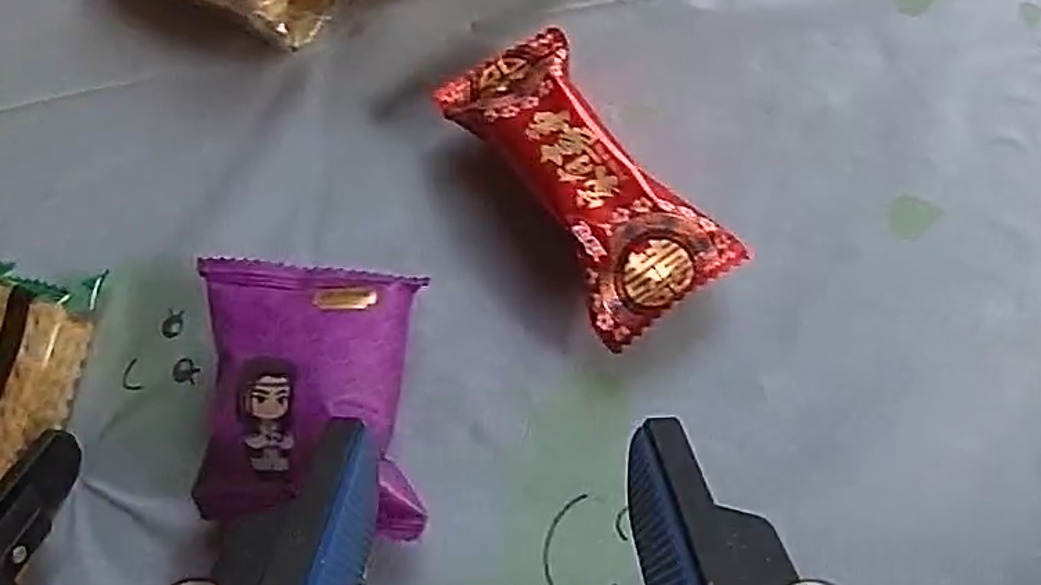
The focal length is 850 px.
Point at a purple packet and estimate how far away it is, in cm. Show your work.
Position in the image: (299, 382)
Edges: (214, 390), (399, 406)
Apparent size = sqrt((399 - 214)^2 + (406 - 390)^2) = 186 px
True size ≈ 4.1 cm
Depth = focal length * true size / apparent size = 850 * 4.1 / 186 = 18.7 cm
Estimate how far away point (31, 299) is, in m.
0.212
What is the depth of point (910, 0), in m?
0.207
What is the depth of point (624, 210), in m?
0.188
